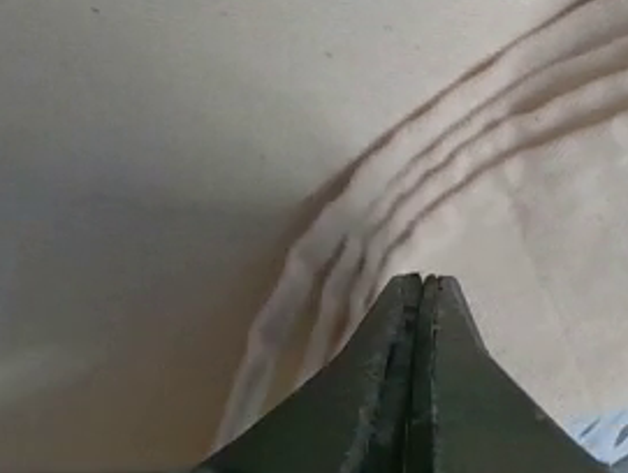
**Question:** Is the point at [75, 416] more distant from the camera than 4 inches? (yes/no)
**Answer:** Yes.

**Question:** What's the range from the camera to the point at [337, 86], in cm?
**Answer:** 13.0 centimeters.

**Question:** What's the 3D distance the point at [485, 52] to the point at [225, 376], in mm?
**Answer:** 74 millimeters.

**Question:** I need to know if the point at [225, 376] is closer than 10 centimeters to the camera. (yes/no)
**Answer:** No.

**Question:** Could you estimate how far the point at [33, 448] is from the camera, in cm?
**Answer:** 15.5 centimeters.

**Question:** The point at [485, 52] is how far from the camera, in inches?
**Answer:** 5.5 inches.

